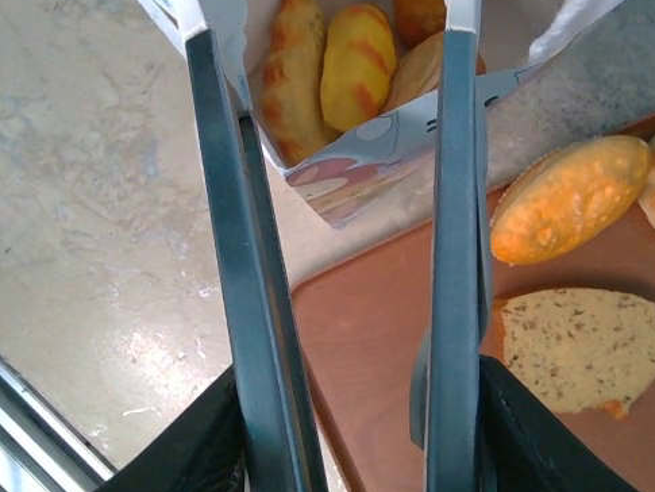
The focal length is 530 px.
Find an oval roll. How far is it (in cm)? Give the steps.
Location: (569, 195)
Edges: (543, 159), (594, 236)
Size in the image = √((594 - 543)² + (236 - 159)²) = 92 px
Physical size ≈ 6.0 cm
Distance from the camera = focal length × physical size / size in the image = 530 × 6.0 / 92 = 34.6 cm
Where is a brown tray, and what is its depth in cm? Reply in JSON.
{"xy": [384, 356], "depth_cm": 37.9}
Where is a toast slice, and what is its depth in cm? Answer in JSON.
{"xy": [584, 346], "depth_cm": 35.3}
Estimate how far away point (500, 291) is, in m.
0.380
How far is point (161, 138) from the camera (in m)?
0.404
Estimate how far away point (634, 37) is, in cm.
40.1
